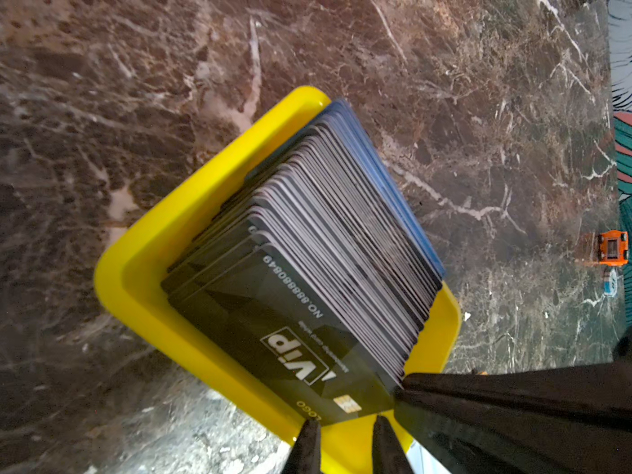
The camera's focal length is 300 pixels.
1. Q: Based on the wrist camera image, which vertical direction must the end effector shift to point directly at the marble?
Up.
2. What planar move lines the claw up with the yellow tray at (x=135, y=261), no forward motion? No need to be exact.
5 centimeters to the left; 5 centimeters up.
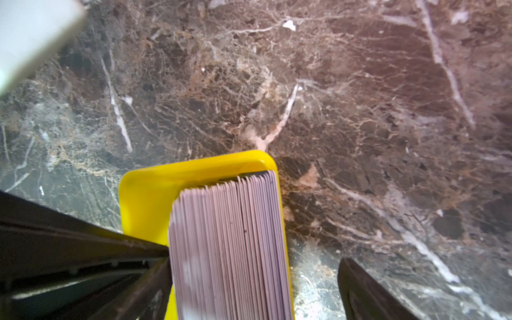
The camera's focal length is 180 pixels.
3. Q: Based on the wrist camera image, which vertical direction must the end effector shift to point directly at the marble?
Up.
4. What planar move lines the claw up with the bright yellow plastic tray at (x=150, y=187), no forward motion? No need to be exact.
6 centimeters to the left; 3 centimeters up.
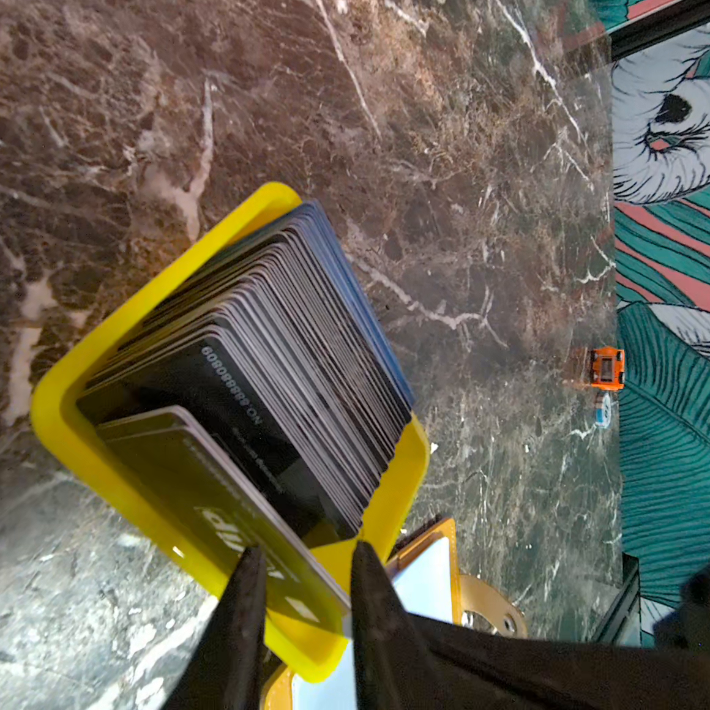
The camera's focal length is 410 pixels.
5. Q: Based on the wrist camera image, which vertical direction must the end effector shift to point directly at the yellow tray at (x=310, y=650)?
Down.
